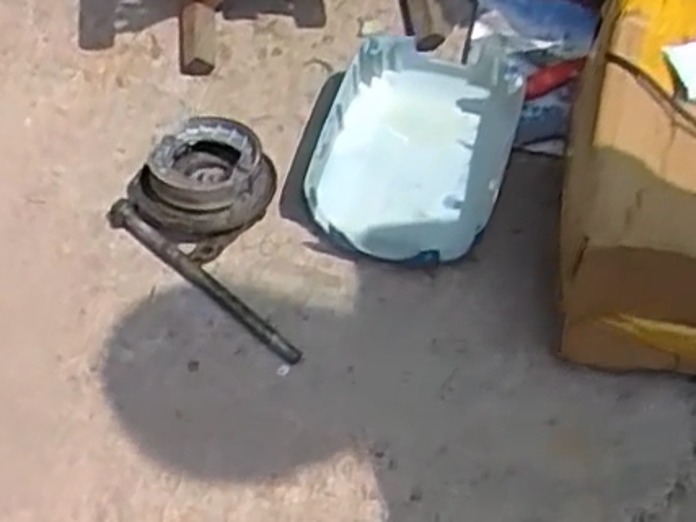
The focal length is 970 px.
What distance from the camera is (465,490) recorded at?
0.792m

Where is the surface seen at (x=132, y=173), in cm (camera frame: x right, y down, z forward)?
(-22.6, -9.2, 101.4)

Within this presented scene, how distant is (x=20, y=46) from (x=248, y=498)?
60.8 centimetres

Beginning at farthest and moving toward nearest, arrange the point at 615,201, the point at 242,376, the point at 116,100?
1. the point at 116,100
2. the point at 242,376
3. the point at 615,201

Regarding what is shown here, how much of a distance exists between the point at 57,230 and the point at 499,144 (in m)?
0.447

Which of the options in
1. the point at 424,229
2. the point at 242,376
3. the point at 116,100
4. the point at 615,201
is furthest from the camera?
the point at 116,100

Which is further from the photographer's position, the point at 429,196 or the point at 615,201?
the point at 429,196

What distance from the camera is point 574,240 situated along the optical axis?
0.749 meters

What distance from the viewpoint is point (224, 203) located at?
90.3 centimetres

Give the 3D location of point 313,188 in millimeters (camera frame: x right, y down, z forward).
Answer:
(-32, -68, 915)

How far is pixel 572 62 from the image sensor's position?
1.066 m

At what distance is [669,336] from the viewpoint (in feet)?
2.630

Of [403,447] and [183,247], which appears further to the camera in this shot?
[183,247]

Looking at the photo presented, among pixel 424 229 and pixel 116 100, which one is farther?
pixel 116 100

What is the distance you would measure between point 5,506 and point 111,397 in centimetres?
12.3

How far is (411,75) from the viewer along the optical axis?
1.047 meters

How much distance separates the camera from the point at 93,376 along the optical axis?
0.838 meters

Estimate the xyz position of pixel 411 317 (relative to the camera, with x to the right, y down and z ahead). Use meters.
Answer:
(0.059, 0.052, 0.896)

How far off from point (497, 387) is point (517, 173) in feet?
0.804

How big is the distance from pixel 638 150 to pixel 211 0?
20.21 inches

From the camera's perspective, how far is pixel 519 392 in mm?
834

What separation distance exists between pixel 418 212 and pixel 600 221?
0.813 feet

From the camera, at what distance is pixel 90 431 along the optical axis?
80.1 cm
